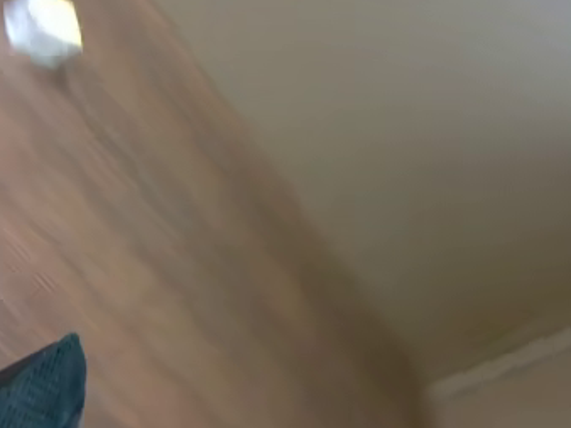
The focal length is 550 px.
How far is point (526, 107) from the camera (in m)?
0.616
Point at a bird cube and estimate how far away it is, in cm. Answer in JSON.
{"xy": [41, 16], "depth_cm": 33.9}
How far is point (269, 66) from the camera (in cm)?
60.0
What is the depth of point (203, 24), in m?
0.580
